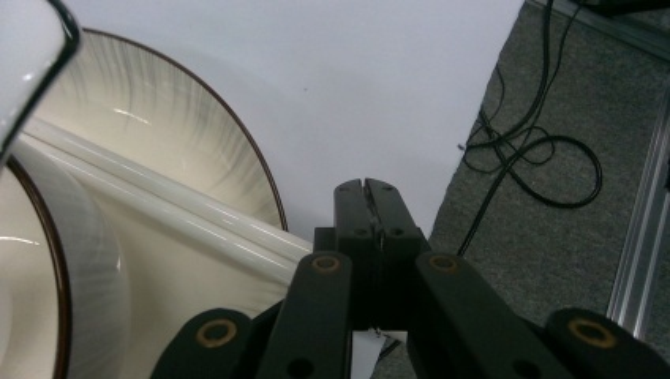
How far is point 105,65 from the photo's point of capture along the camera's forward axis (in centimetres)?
12.9

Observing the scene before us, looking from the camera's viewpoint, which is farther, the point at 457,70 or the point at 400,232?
the point at 457,70

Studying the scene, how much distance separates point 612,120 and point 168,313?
1.143 metres

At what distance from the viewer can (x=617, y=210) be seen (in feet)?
2.817

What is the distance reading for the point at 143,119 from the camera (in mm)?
138

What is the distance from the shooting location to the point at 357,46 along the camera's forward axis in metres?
0.164

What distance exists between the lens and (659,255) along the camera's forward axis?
84.3cm

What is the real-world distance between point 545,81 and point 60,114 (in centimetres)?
105.7

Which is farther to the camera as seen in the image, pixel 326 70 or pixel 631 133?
pixel 631 133

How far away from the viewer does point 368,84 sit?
161 mm

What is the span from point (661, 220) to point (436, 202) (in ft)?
3.469

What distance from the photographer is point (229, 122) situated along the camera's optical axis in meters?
0.120

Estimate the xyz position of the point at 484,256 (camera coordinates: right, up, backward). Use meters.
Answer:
(0.355, -0.161, -0.811)

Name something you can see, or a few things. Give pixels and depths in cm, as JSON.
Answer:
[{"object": "plate", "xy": [158, 103], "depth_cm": 13.4}, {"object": "chopsticks", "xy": [158, 198], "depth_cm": 12.3}, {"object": "metal rail", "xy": [645, 237], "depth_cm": 84.9}]

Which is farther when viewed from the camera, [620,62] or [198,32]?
[620,62]

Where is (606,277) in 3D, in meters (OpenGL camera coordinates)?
(0.657, -0.214, -0.824)

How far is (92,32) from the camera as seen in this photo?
123 millimetres

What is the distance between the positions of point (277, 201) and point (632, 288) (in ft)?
3.438
